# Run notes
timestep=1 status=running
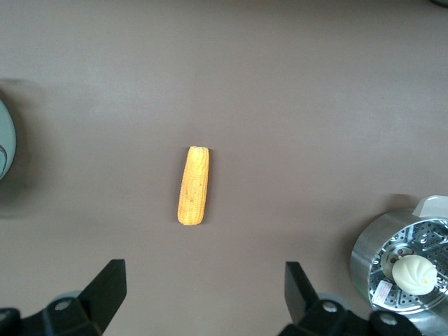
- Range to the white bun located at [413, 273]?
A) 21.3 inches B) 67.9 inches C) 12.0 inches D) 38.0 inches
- A)
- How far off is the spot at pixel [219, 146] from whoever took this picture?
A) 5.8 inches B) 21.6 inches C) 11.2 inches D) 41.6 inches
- B)
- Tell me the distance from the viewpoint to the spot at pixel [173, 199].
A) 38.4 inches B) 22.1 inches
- B)
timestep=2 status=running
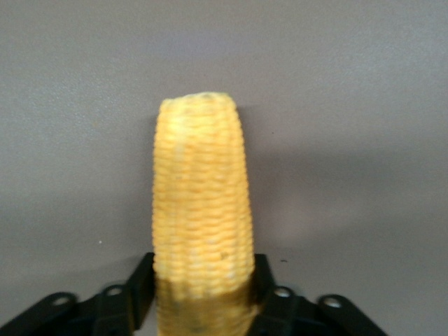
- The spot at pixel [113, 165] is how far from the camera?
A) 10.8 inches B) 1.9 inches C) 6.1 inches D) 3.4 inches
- C)
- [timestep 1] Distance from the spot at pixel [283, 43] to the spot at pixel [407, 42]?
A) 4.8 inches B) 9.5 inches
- B)
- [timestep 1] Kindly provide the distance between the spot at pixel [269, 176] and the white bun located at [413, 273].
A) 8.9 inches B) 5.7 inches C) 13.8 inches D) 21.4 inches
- C)
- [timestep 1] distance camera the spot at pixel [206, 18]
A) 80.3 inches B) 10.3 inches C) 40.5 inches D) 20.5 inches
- D)
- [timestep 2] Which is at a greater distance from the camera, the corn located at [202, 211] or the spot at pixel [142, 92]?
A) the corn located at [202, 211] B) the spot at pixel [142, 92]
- B)
